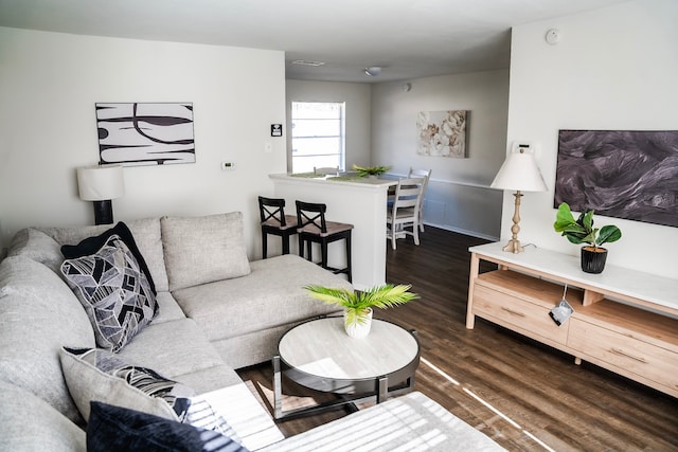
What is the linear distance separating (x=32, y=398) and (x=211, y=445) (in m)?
0.59

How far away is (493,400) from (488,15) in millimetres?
2530

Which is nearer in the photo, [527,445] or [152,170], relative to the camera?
[527,445]

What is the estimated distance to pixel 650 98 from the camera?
3.02 metres

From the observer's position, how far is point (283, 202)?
4410mm

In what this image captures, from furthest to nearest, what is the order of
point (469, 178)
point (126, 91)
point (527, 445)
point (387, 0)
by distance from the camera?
point (469, 178) > point (126, 91) > point (387, 0) > point (527, 445)

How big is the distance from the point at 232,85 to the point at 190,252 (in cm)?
213

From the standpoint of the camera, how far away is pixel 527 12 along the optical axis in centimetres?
332

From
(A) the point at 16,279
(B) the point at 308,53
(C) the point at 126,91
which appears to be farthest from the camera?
(B) the point at 308,53

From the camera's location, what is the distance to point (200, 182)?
475 cm

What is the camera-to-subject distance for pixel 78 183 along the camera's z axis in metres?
3.87

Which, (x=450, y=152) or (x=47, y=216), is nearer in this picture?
(x=47, y=216)

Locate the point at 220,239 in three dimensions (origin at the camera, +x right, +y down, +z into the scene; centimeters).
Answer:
(-83, 10, 343)

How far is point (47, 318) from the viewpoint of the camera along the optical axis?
1806 millimetres

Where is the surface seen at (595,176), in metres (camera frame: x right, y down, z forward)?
(1.77, -0.34, 3.36)

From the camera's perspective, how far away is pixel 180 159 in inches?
181

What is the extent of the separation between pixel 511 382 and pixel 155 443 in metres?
2.49

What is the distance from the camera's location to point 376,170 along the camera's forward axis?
615 centimetres

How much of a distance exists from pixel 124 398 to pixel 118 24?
10.6 feet

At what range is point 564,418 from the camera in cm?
262

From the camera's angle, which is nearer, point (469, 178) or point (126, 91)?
point (126, 91)

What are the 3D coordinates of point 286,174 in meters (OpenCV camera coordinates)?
(-0.56, -0.56, 5.21)

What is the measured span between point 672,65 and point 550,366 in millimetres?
2010
